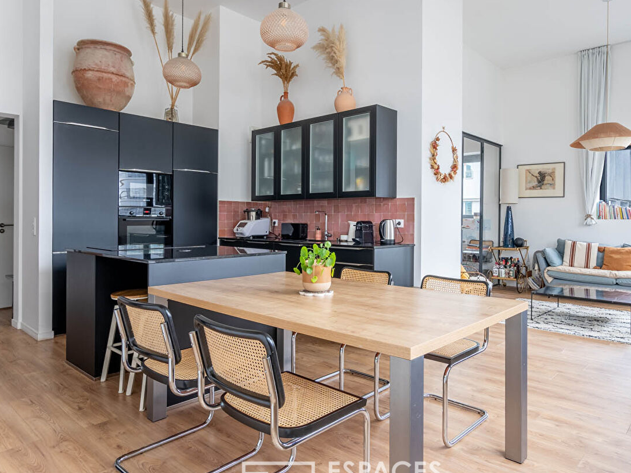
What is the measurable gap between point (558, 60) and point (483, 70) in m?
1.19

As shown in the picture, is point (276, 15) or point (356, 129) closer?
point (276, 15)

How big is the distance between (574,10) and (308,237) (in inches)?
169

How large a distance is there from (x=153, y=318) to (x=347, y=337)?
88 cm

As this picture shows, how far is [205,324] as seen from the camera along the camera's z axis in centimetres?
156

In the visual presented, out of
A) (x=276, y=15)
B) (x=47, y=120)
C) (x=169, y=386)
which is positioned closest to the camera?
(x=169, y=386)

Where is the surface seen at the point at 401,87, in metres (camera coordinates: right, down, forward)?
(0.87, -1.49, 4.29)

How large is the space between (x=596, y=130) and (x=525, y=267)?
9.65 ft

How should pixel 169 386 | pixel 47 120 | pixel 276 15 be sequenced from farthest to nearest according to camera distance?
pixel 47 120, pixel 276 15, pixel 169 386

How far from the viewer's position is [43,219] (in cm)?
436

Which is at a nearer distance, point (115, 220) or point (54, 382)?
point (54, 382)

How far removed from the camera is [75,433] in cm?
246

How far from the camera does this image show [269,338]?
1359 millimetres

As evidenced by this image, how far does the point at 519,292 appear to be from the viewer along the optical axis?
6.57 meters

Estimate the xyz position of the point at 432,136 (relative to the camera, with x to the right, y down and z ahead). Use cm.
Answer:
(117, -100, 426)

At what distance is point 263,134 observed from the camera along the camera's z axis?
5.49m

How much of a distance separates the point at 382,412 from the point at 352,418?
193 mm

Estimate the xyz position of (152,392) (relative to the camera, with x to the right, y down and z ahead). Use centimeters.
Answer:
(-89, 87, 257)

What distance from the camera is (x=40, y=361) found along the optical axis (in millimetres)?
3708

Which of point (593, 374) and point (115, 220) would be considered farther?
point (115, 220)

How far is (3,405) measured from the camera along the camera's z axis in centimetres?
285

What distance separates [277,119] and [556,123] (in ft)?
14.5

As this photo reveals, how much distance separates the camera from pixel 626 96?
5904mm
